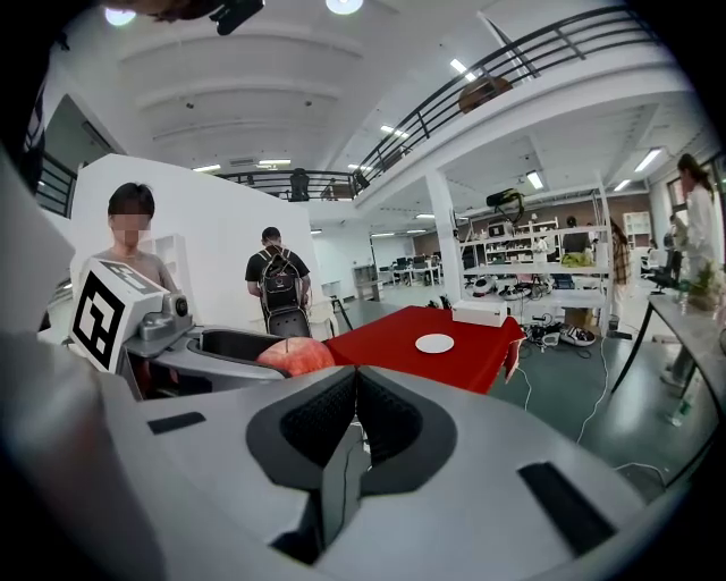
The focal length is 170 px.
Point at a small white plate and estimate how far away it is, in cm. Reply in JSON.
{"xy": [435, 343], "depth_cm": 65.8}
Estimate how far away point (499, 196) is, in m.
1.615
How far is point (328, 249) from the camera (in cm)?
523.4
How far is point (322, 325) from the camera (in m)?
2.255
